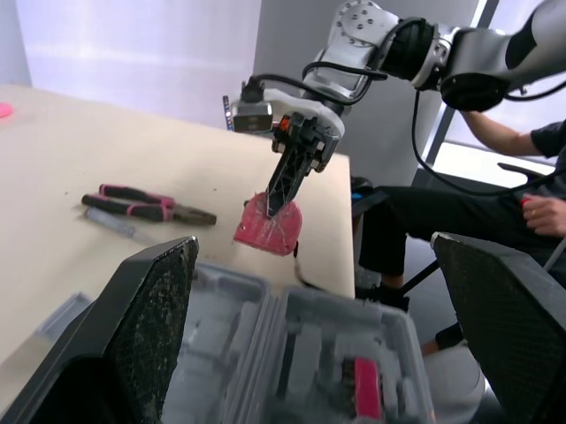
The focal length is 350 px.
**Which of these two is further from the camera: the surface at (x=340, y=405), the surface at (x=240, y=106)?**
The surface at (x=240, y=106)

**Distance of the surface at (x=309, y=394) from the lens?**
Approx. 22.8 centimetres

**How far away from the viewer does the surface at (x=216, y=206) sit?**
Approx. 43.3 centimetres

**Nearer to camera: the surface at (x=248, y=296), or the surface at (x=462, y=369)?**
The surface at (x=248, y=296)

